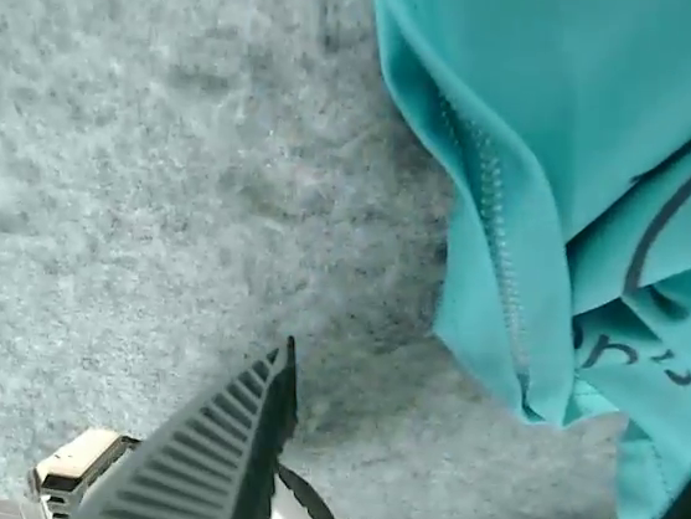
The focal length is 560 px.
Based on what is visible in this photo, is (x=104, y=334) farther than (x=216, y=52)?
Yes

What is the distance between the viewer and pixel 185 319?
0.17m

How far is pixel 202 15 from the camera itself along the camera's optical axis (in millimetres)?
109

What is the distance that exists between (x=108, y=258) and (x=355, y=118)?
0.261 feet

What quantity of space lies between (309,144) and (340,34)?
0.03 m

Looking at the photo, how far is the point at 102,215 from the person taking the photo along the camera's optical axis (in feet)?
0.47

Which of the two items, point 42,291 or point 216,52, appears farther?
point 42,291

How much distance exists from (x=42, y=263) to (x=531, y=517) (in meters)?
0.21

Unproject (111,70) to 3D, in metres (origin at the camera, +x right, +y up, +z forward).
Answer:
(-0.049, 0.039, 0.117)

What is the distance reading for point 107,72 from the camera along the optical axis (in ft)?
0.39

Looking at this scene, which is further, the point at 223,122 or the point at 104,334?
the point at 104,334

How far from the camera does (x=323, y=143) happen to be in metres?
0.12

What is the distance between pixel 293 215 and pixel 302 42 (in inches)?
1.67

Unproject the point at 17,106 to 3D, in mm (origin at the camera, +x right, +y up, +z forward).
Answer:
(-73, 34, 124)

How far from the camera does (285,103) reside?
0.391 ft

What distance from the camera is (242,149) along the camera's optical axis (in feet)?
0.42

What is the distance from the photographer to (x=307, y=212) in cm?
13.8

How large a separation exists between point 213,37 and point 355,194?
0.150ft

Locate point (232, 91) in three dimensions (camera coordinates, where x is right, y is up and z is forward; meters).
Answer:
(-0.024, 0.035, 0.118)

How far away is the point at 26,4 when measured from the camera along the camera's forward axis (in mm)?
110

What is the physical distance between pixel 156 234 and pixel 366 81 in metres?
0.07
